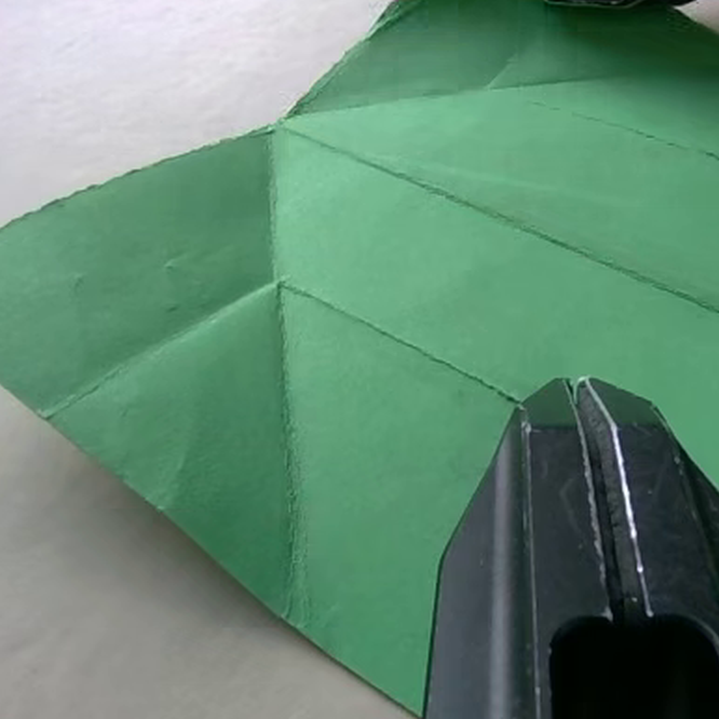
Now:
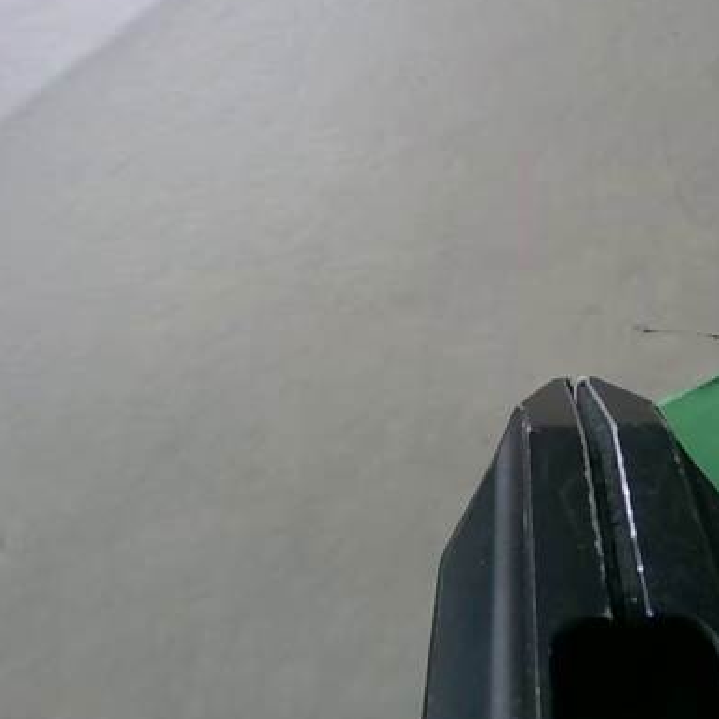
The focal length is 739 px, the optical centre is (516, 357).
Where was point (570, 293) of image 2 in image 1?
[437, 154]
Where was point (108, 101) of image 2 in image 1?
out of view
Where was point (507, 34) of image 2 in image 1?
out of view
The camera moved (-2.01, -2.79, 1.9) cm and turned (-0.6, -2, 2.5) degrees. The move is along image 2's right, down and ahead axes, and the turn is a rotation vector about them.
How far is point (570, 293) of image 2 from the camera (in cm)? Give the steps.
In image 1: (437, 154)
Lens distortion: small
Without the rotation = (437, 154) rotated by (0.6, 2, -2.5) degrees = (454, 149)
Shift in y = 149 - 293 = -144 px
Pixels from centre = 149 - 357 = -208 px
Depth = (focal length * move down - pixels from centre * move ahead) / shift = (739 * (-2.79) - (-208) * 1.9) / (-144) = (-2061.81 - (-395.2)) / (-144) = -1666.61 / (-144) = 11.6 cm
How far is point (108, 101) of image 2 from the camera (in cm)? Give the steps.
In image 1: out of view, so can't triangulate
Depth: about 14.6 cm
